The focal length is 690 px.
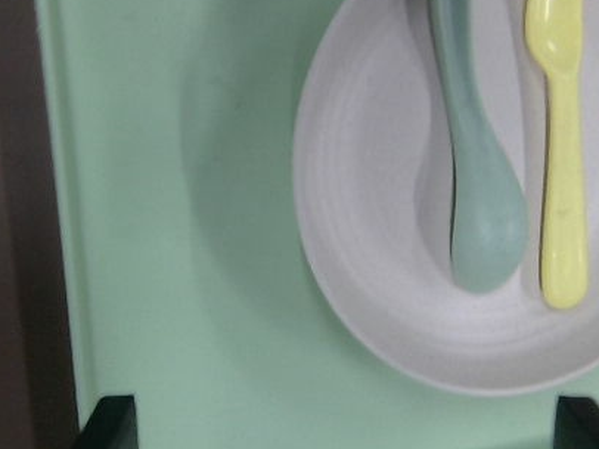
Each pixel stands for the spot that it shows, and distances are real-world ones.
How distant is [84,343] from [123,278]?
2.8 cm

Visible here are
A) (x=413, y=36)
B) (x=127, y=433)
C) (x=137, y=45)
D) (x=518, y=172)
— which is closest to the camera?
(x=127, y=433)

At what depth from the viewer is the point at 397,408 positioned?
1.060ft

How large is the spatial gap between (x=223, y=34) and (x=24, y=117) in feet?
0.262

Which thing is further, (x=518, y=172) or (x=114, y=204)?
(x=518, y=172)

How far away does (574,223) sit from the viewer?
0.313m

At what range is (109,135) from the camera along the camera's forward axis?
10.11 inches

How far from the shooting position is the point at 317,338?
30.3 centimetres

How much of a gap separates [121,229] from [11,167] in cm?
4.6

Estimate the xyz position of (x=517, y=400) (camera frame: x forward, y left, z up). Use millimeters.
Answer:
(343, -106, -86)

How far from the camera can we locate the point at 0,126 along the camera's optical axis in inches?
9.69

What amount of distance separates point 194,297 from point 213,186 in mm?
46

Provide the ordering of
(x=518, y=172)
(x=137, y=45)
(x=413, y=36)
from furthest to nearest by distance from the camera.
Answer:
(x=518, y=172), (x=413, y=36), (x=137, y=45)

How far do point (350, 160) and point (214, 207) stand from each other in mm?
58

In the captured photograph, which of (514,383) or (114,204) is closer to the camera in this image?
(114,204)

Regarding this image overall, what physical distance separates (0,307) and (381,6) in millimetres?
189

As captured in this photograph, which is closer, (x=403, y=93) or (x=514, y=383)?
(x=403, y=93)

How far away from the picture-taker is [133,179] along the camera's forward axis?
264mm

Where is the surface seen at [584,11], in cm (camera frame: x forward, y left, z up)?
(30.5, -12.7, 9.5)

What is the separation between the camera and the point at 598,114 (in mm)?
319

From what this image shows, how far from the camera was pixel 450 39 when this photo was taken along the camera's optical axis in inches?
10.97

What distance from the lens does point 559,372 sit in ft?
1.043

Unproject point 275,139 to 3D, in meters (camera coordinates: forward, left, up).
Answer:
(0.275, 0.010, 0.034)
